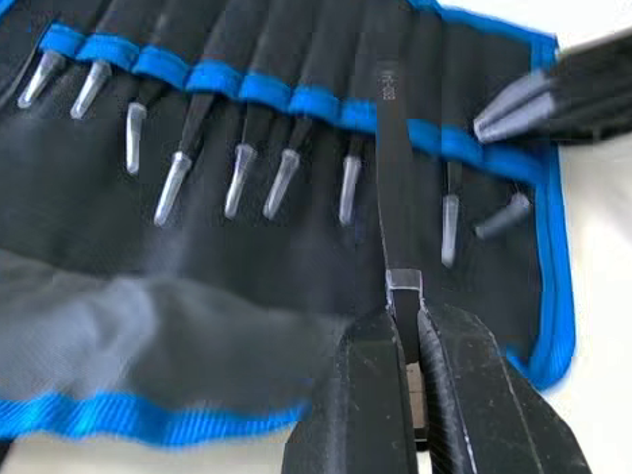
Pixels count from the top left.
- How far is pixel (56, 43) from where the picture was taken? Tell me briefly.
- Roughly 189 mm.
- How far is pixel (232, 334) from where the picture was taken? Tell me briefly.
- Roughly 153 mm from the viewpoint.
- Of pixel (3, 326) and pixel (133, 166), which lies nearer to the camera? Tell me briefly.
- Pixel (3, 326) sits closer.
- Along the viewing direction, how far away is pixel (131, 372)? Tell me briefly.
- That's 141 mm.
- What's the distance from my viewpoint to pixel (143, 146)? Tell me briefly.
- 177 mm or so.
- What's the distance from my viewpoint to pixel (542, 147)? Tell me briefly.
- 204 mm, roughly.
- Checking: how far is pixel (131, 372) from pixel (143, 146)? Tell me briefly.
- Just about 74 mm.
